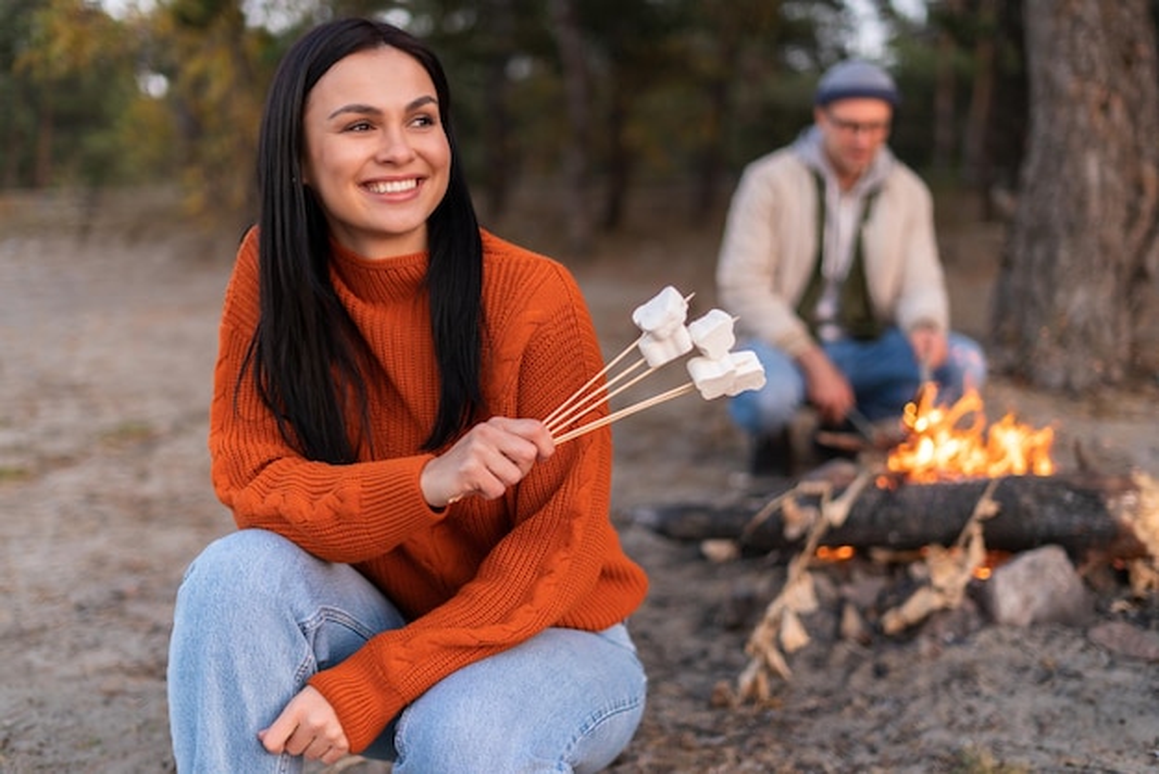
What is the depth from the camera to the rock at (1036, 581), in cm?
299.6
